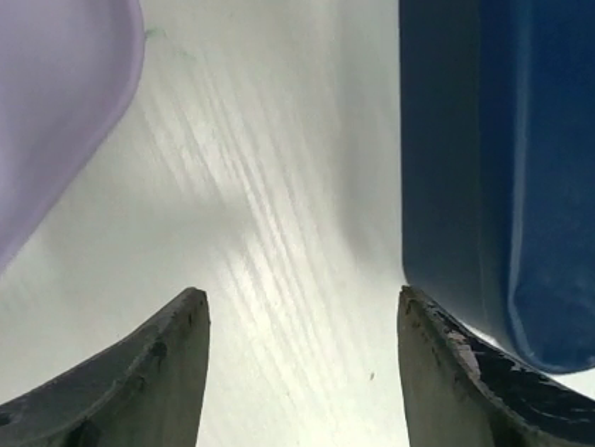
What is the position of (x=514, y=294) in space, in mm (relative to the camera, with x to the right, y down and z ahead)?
(57, 18, 158)

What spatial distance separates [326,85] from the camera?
0.645 feet

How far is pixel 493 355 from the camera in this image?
99 mm

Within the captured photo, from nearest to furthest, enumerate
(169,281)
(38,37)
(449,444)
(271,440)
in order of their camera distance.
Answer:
(449,444) < (38,37) < (169,281) < (271,440)

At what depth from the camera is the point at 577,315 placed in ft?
0.55

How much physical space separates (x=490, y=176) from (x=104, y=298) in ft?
0.38

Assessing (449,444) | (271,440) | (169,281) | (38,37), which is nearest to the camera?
(449,444)

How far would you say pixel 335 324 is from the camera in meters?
0.21

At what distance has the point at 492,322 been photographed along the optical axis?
0.16 metres

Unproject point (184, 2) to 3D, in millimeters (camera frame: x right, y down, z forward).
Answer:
(-32, -63, 175)

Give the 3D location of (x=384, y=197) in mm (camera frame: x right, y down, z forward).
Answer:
(30, -9, 212)

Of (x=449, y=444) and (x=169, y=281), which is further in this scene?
(x=169, y=281)

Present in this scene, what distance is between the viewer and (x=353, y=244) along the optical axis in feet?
0.69

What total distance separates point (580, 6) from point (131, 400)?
0.451 feet

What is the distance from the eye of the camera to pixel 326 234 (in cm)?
20.6

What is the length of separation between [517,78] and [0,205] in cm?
13.7

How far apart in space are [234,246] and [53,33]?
79mm

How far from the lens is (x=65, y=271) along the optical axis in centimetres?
17.6

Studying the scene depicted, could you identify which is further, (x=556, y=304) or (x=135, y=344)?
(x=556, y=304)

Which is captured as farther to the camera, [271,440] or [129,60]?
[271,440]

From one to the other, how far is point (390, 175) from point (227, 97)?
0.06 metres

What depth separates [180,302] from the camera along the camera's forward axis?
13.1 centimetres

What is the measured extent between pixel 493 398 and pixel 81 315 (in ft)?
0.44
